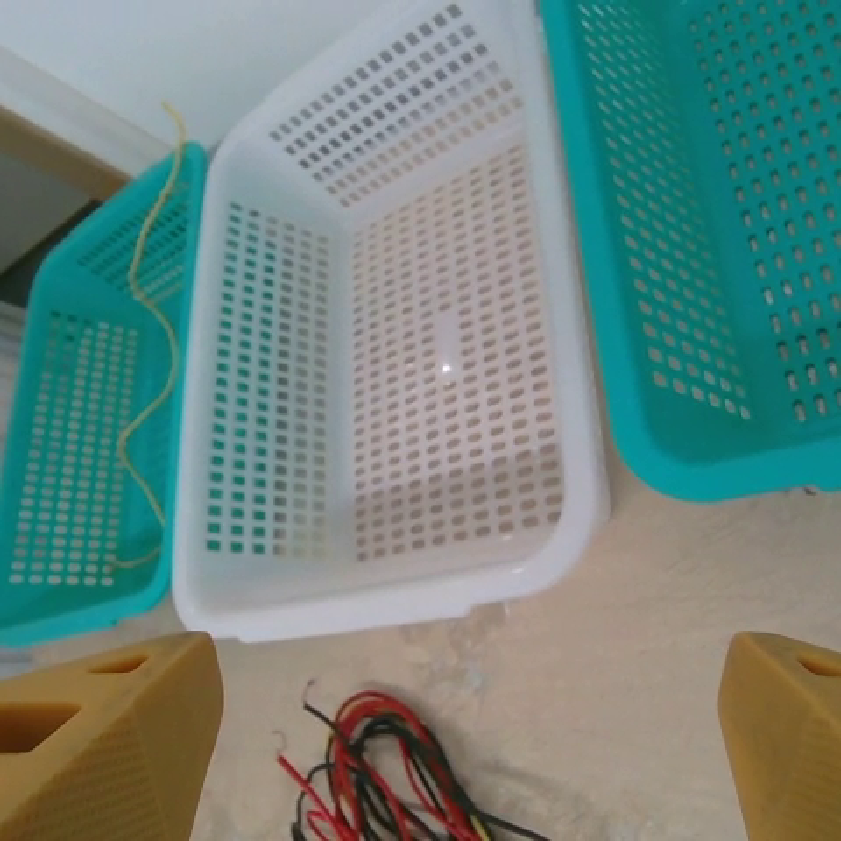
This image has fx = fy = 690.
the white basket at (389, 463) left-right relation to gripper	Left.
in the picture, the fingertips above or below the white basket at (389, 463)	Below.
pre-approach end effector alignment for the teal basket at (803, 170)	163 millimeters to the right, then 28 millimeters up.
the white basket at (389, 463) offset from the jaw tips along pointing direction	320 millimeters.
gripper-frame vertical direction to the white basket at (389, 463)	Down.
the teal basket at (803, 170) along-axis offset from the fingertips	292 millimeters.
